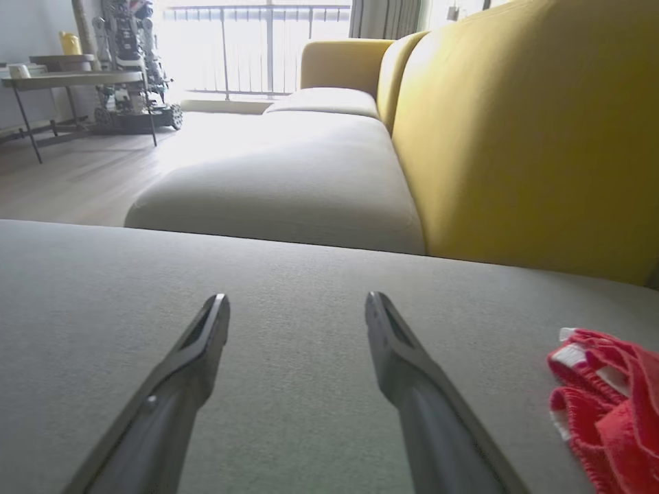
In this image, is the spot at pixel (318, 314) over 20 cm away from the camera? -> yes
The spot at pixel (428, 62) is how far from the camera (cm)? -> Close to 94.0 cm.
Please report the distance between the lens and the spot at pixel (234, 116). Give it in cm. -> About 360.6 cm from the camera.
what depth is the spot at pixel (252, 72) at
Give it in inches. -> It's about 145.6 in away.
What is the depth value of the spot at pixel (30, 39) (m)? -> 2.490 m.
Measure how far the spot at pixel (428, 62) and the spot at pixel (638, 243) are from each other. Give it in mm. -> That's roughly 658 mm.
